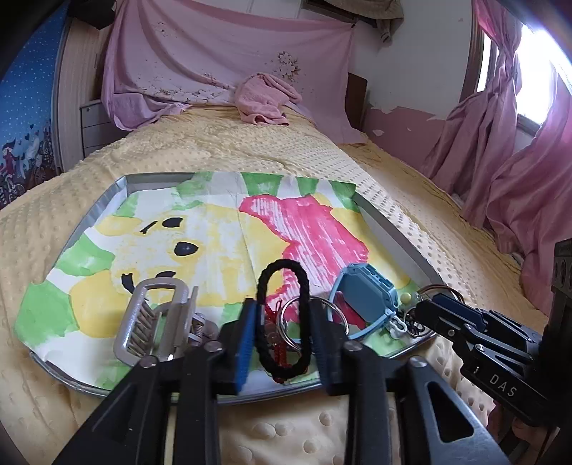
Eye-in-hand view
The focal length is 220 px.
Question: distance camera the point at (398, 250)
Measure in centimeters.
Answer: Approximately 26 centimeters

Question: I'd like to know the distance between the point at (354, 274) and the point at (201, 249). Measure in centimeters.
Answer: Approximately 14 centimeters

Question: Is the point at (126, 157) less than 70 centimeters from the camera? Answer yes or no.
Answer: Yes

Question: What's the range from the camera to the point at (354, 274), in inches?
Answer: Approximately 6 inches

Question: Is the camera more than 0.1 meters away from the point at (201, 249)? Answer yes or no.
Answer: Yes

